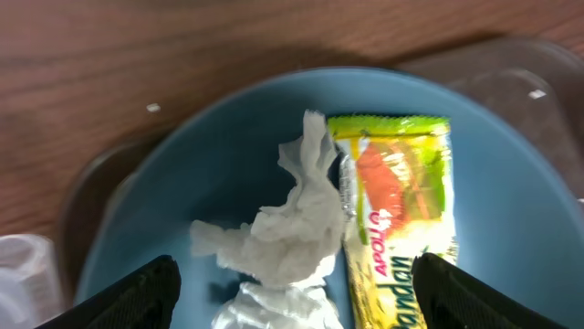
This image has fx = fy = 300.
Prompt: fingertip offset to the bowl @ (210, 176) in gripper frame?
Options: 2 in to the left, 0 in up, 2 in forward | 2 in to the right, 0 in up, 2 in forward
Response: 2 in to the left, 0 in up, 2 in forward

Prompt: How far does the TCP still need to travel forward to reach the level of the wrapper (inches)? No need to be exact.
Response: 2 in.

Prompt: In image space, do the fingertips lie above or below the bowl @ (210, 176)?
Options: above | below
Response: below

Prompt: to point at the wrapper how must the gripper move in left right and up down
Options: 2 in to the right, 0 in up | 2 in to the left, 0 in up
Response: 2 in to the right, 0 in up

